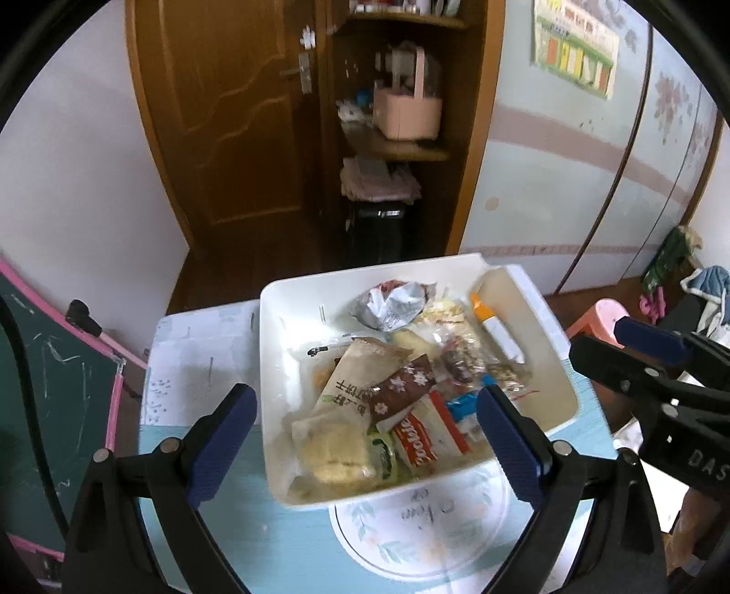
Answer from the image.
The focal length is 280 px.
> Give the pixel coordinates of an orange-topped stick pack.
(497, 326)
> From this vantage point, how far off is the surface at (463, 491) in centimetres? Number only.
25.1
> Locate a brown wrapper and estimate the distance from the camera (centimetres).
(401, 385), 26.9 cm
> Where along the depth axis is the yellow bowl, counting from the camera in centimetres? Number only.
No yellow bowl visible
